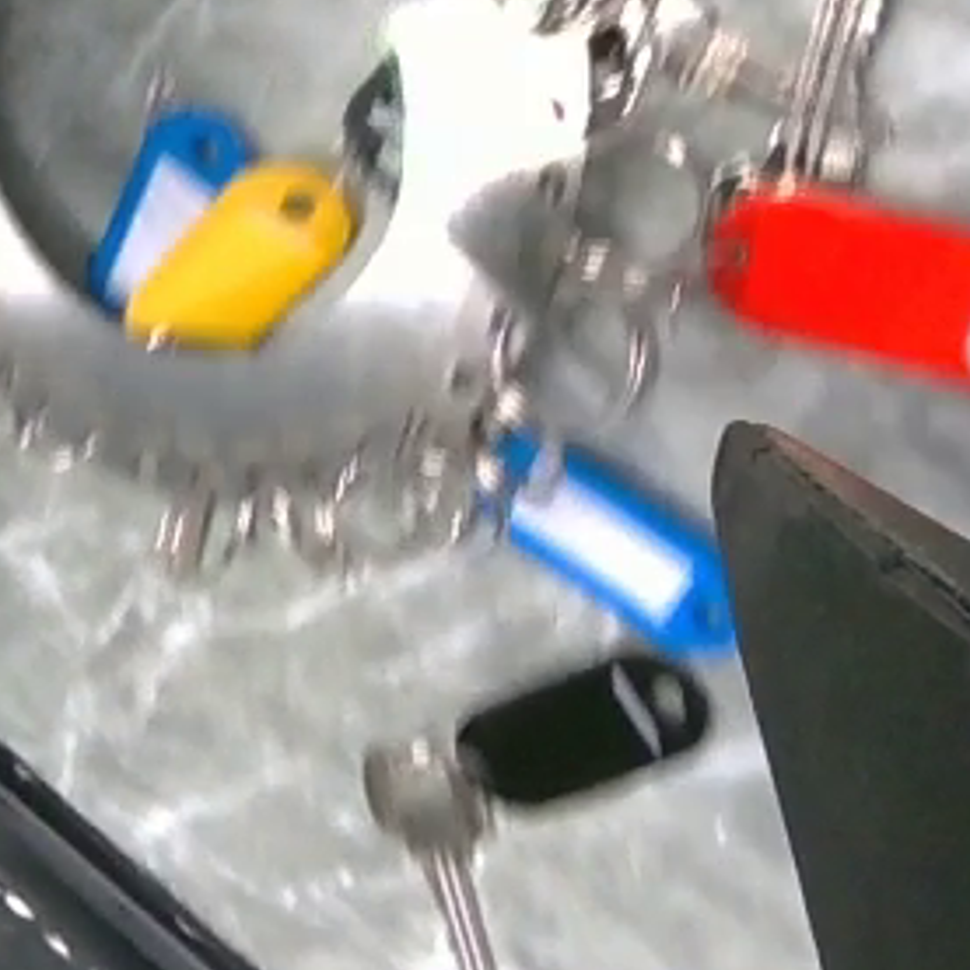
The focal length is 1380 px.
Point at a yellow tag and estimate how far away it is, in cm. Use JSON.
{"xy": [278, 225], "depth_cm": 22.1}
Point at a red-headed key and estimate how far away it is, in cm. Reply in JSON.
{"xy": [954, 302], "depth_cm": 18.1}
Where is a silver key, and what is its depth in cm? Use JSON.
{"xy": [425, 800], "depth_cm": 25.3}
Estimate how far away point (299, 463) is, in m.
0.244
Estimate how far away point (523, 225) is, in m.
0.209
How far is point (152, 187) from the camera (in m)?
0.235
